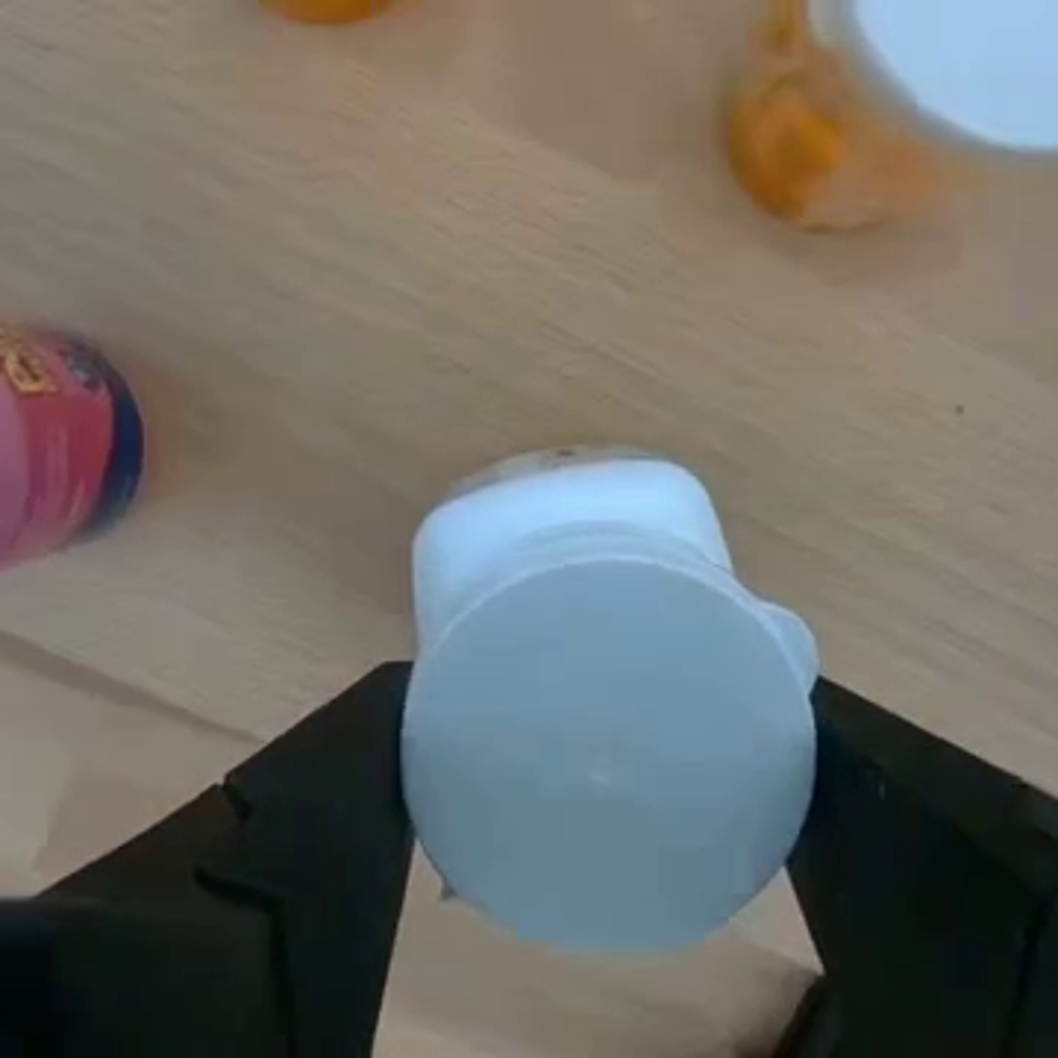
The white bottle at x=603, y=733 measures 3.7 cm across.
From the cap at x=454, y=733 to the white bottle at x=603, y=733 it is 1.4 cm.
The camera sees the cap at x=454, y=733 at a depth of 8.7 cm.
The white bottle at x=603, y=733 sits 8.7 cm from the camera.
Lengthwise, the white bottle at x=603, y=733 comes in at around 5.3 cm.
